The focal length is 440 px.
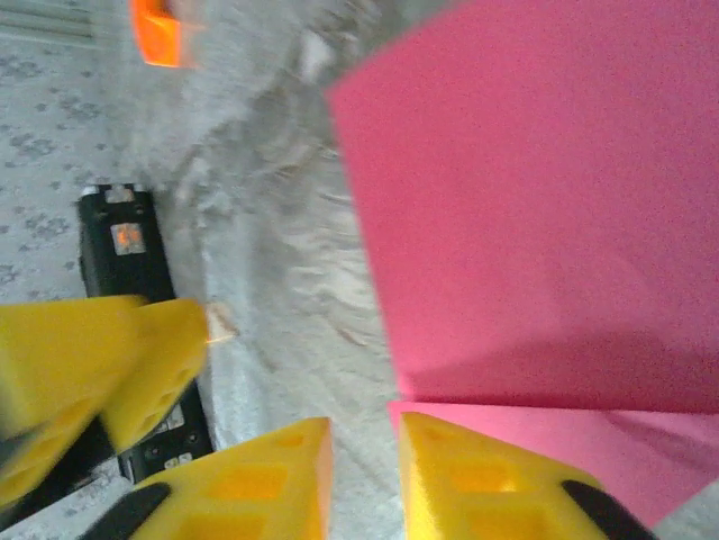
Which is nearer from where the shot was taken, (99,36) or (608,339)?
(608,339)

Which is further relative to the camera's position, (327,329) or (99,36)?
(99,36)

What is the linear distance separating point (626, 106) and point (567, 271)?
3.6 cm

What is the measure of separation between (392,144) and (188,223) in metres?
0.265

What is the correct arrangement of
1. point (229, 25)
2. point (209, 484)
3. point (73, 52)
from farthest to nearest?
point (73, 52) → point (229, 25) → point (209, 484)

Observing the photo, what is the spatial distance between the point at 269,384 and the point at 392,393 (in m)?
0.124

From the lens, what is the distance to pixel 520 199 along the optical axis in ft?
0.356

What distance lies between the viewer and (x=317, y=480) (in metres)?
0.078

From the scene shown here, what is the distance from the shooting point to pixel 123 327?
0.124 m

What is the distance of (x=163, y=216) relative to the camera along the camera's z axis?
1.405 ft

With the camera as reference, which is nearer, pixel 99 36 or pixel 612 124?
pixel 612 124

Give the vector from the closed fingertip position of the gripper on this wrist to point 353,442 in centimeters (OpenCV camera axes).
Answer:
(-0.4, 4.1, 10.0)

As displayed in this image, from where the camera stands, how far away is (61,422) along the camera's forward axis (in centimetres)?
11.6

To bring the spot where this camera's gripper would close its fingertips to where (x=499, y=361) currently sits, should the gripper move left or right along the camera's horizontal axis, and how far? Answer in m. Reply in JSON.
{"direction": "right", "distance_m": 0.037}

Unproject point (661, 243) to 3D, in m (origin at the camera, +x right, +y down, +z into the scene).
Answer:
(0.059, -0.005, 0.085)

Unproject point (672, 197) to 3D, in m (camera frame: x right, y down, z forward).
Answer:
(0.059, -0.014, 0.082)

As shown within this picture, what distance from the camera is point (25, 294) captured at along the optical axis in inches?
22.24

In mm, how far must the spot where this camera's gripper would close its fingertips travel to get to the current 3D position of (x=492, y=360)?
48

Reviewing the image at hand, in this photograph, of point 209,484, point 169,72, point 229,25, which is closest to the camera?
point 209,484

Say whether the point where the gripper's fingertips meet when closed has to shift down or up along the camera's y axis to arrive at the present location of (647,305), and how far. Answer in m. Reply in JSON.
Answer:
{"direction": "up", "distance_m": 0.028}

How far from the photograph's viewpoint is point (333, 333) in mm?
194

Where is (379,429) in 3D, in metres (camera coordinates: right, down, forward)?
(0.007, 0.064, 0.176)

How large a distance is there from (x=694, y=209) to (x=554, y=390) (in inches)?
2.05

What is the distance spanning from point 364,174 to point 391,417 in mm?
91

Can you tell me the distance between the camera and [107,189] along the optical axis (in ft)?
1.412

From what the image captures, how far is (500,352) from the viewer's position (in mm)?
121

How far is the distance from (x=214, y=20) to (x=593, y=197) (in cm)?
24.4
